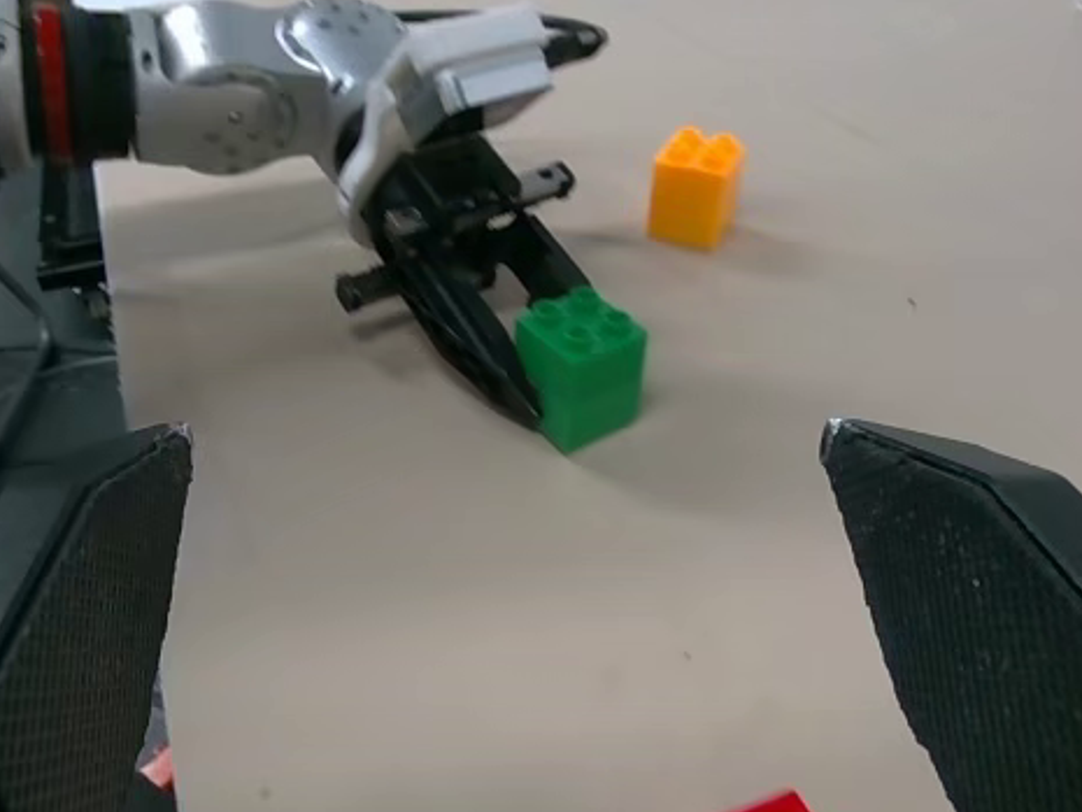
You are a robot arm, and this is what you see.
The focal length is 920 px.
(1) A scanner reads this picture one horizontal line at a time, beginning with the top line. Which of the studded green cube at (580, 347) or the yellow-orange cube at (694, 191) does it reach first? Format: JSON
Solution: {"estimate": "the yellow-orange cube"}
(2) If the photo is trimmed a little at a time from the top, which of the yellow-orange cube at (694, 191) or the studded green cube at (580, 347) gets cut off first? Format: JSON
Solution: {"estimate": "the yellow-orange cube"}
